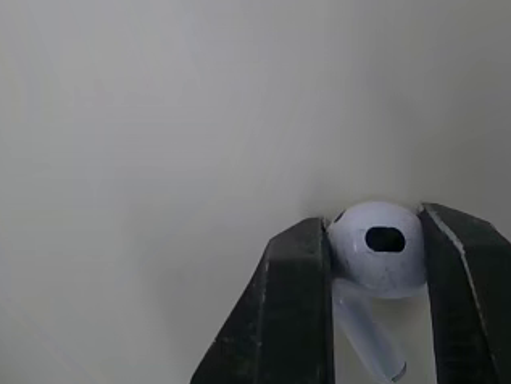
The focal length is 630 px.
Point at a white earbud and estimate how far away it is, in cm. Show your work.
Position in the image: (376, 239)
Opposite edges: (372, 202), (387, 383)
Size in the image = √((387 - 372)² + (383 - 202)²) = 182 px
Real size ≈ 3.0 cm
Depth = focal length · real size / size in the image = 630 · 3.0 / 182 = 10.4 cm
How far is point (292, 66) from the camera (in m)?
0.10
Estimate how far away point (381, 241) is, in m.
0.10
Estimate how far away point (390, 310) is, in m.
0.10
